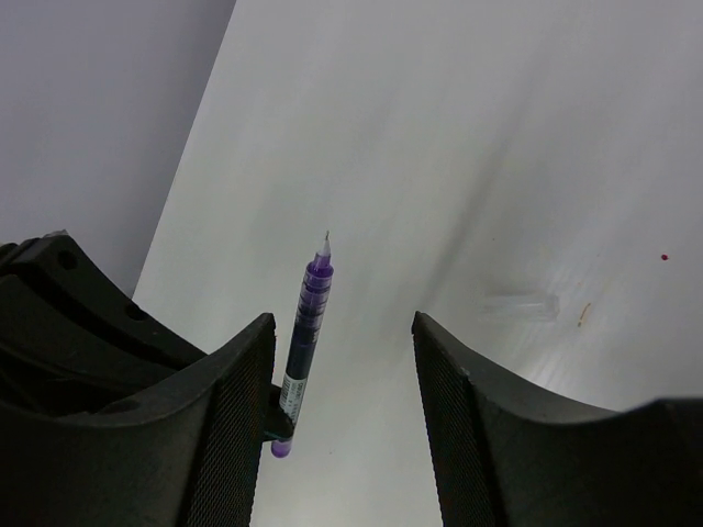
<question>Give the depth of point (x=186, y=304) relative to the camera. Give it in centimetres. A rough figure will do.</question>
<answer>about 51cm</answer>
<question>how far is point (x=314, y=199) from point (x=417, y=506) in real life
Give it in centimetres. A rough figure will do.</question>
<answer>about 25cm</answer>
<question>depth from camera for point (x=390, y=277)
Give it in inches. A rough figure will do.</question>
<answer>about 12in</answer>
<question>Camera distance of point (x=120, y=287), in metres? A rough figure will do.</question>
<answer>about 0.66m</answer>
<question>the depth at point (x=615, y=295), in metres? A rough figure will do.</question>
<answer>about 0.21m</answer>
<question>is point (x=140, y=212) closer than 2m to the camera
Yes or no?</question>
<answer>yes</answer>
